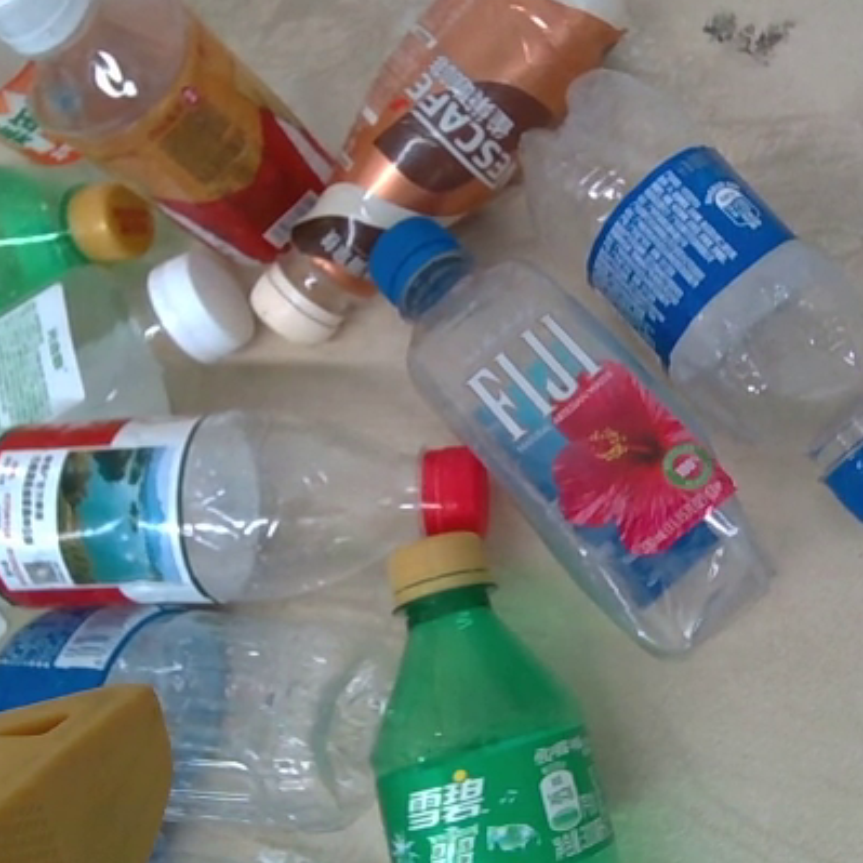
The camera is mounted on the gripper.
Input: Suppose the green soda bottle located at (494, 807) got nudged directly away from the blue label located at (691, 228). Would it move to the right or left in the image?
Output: Left.
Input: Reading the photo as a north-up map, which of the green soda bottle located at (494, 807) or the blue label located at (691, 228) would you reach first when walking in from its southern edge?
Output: The green soda bottle.
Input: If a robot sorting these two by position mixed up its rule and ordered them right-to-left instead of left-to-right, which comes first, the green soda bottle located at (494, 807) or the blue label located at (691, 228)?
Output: The blue label.
